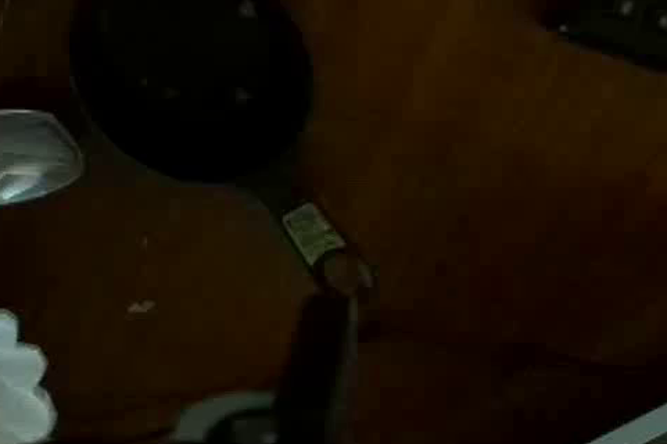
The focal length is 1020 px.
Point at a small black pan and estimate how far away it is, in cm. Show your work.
Position in the image: (193, 70)
Edges: (198, 182), (299, 32)
Span in the image = √((299 - 198)² + (182 - 32)²) = 181 px
Physical span ≈ 6.9 cm
Distance = focal length × physical span / span in the image = 1020 × 6.9 / 181 = 38.9 cm
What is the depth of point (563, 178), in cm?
45.6
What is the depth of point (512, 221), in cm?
46.1
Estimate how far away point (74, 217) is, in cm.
41.1
